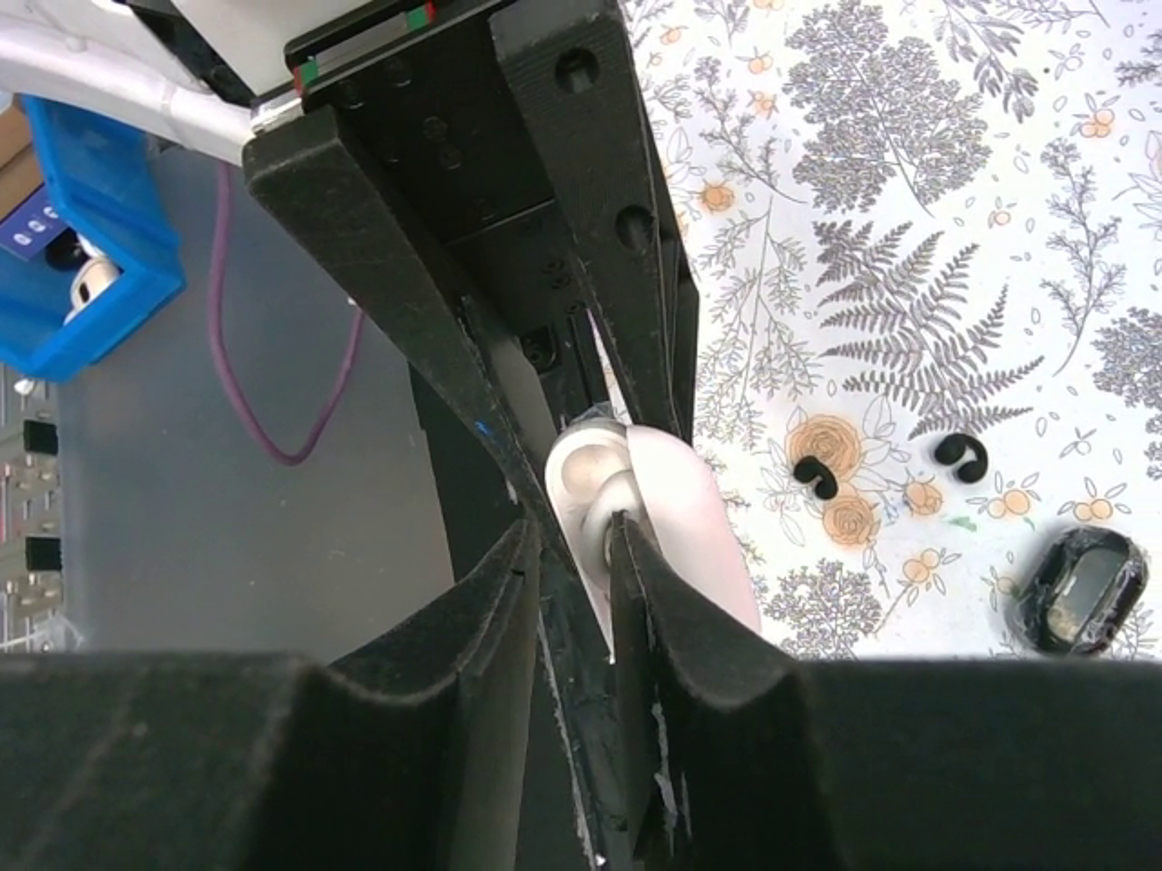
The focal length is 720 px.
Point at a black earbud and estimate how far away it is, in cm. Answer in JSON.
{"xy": [950, 452], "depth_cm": 37.1}
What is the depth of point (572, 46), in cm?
12.0
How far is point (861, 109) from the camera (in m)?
0.427
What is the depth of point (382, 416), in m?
0.515
